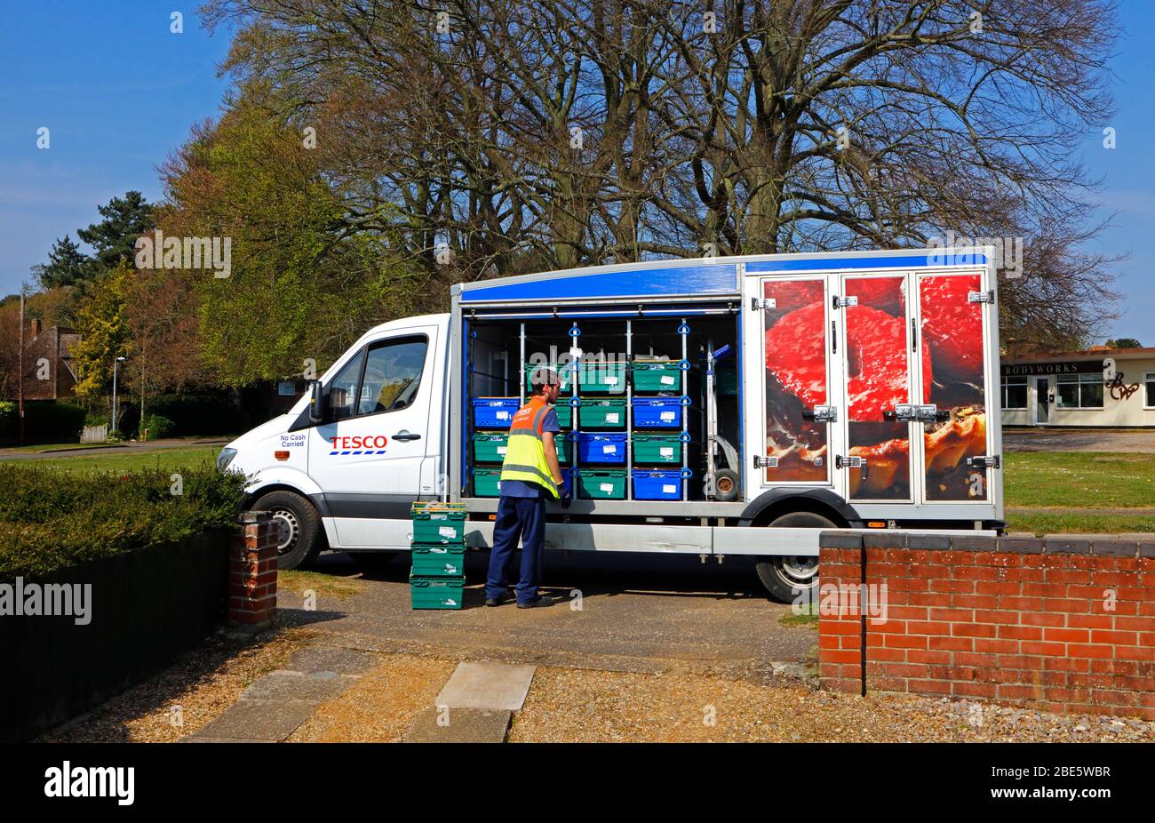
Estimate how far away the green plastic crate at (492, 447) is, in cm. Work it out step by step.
Edges: (473, 449), (506, 449)
Real size ≈ 31.3 cm
Size in pixels = 506 - 473 = 33 px
Focal length ≈ 980 px
Depth = focal length · real size / size in pixels = 980 · 31.3 / 33 = 929.5 cm
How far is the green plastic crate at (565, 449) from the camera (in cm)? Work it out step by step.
Edges: (562, 432), (567, 466)
Real size ≈ 32.5 cm
Size in pixels = √((567 - 562)² + (466 - 432)²) = 34 px
Depth = focal length · real size / size in pixels = 980 · 32.5 / 34 = 936.8 cm
